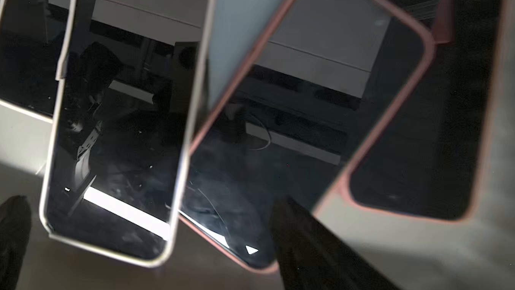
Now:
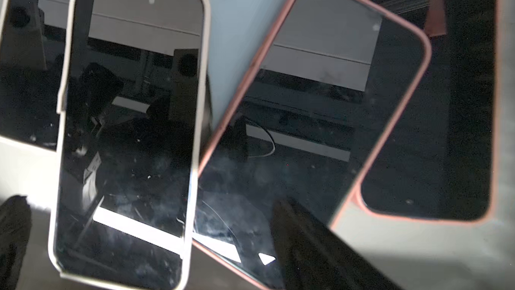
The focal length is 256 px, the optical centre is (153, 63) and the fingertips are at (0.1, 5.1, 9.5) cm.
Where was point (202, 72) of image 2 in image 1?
[202, 52]
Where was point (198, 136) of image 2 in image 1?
[192, 116]
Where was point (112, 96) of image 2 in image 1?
[110, 77]
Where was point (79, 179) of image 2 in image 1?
[73, 155]
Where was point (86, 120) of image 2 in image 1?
[84, 96]
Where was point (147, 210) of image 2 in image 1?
[137, 181]
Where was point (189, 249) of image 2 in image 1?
[175, 222]
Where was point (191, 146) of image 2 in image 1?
[185, 125]
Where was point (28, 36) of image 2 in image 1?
[32, 8]
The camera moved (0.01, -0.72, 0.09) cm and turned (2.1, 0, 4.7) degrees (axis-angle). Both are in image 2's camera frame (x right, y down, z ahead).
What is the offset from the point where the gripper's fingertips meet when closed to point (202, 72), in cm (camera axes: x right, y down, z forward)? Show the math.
In image 1: (202, 52)
Lens distortion: small, but non-square pixels can throw off triangulation
Depth: about 13.3 cm
Right of the camera = (x - centre x) * depth / focal length = (202 - 153) * 13.3 / 256 = 2.5 cm
Down from the camera = (y - centre y) * depth / focal length = (72 - 63) * 13.3 / 256 = 0.5 cm
Offset = (right, down, depth) - fingertips = (2.5, 0.5, 13.3) - (0.1, 5.1, 9.5) = (2.4, -4.6, 3.8) cm
Is that point where the fingertips would close? no
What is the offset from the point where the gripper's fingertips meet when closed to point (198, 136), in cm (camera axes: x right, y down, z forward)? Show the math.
In image 1: (192, 116)
Lens distortion: small, but non-square pixels can throw off triangulation
Depth: about 13.3 cm
Right of the camera: about 2.4 cm
Down from the camera: about 3.5 cm
Offset = (right, down, depth) - fingertips = (2.4, 3.5, 13.3) - (0.1, 5.1, 9.5) = (2.3, -1.6, 3.8) cm
Is that point where the fingertips would close? no
